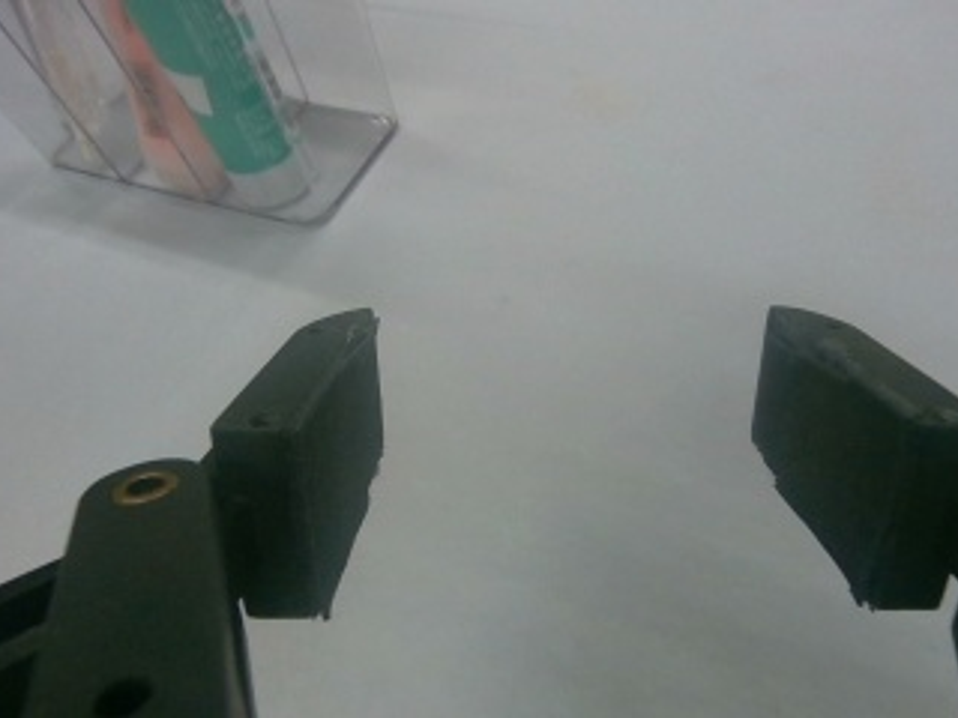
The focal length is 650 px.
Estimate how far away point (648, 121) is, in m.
0.226
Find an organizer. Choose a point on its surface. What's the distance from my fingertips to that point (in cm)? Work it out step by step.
Where the fingertips would meet: at (574, 396), depth ≈ 11.2 cm
Organizer: at (208, 100), depth ≈ 17.5 cm
Forward = object depth − fingertip depth = 17.5 − 11.2 = 6.3 cm
Right of the fingertips ≈ -9.4 cm
Down from the fingertips ≈ -7.6 cm
Straight-line distance = √(forward² + right² + down²) = √(6.3² + (-9.4)² + (-7.6)²) = 13.6 cm
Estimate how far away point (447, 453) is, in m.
0.161
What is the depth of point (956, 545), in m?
0.072
